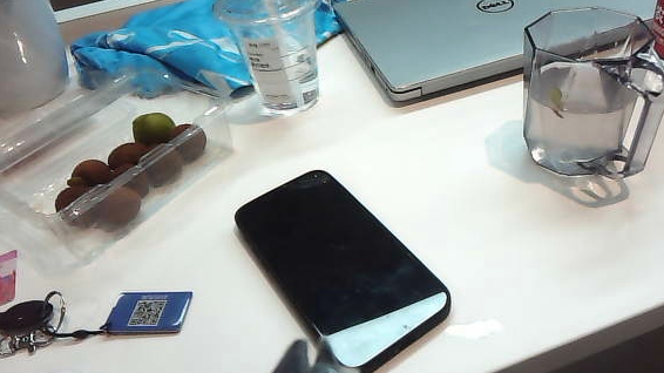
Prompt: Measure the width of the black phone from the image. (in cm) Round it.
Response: 8 cm

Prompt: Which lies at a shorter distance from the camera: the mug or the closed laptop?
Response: The mug

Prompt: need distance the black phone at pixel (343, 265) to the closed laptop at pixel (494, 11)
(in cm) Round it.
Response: 37 cm

